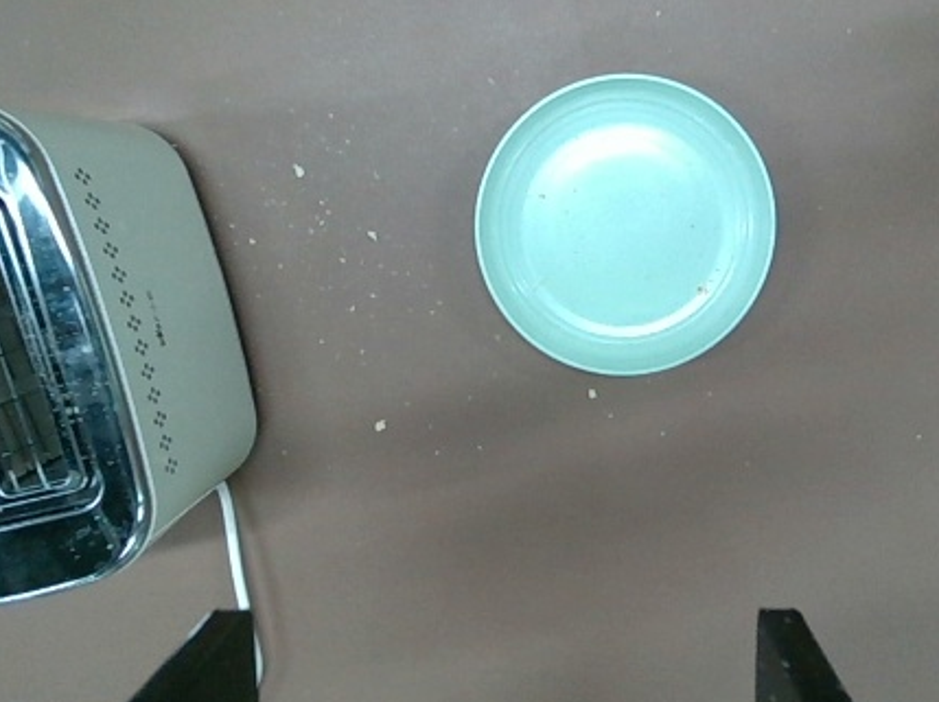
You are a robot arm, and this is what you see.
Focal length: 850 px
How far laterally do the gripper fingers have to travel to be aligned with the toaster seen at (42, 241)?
Something like 23.8 cm to the left.
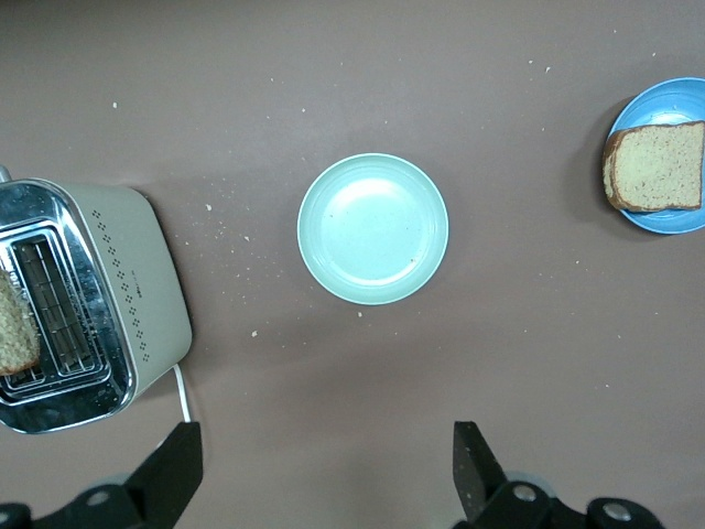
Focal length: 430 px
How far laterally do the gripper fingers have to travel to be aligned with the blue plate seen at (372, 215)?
Something like 3.2 cm to the right.
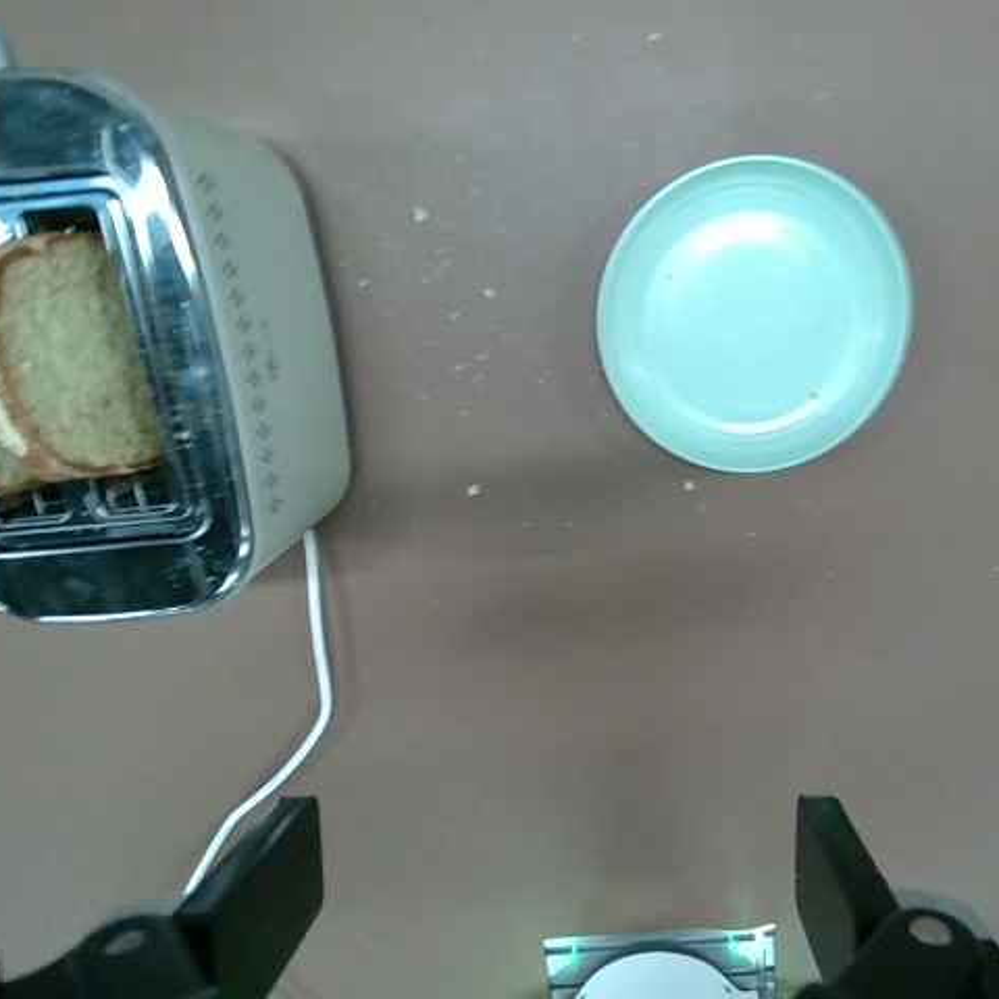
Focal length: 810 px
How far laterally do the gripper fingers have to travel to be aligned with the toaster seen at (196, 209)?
Something like 17.9 cm to the left.
